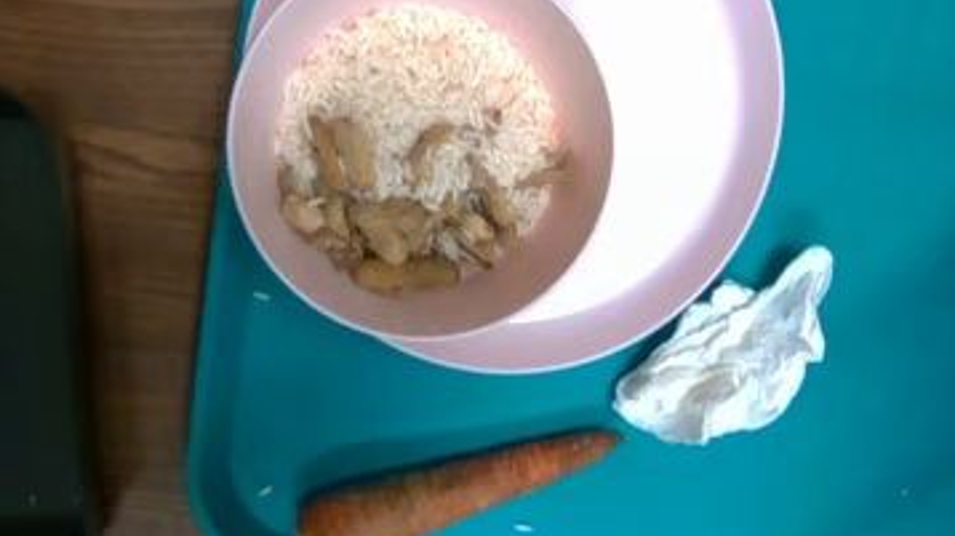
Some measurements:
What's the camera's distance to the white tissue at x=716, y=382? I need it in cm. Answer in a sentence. The estimated depth of the white tissue at x=716, y=382 from the camera is 32.0 cm.
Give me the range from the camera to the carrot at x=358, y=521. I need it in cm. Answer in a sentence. The range from the camera to the carrot at x=358, y=521 is 31.9 cm.
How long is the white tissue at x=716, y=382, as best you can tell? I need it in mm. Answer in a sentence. End to end, the white tissue at x=716, y=382 spans about 91 mm.
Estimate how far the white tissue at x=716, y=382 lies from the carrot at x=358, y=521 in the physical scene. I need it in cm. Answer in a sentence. The actual distance between the carrot at x=358, y=521 and the white tissue at x=716, y=382 is close to 14.1 cm.
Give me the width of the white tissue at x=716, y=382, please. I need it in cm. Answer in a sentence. The white tissue at x=716, y=382 measures 4.9 cm across.
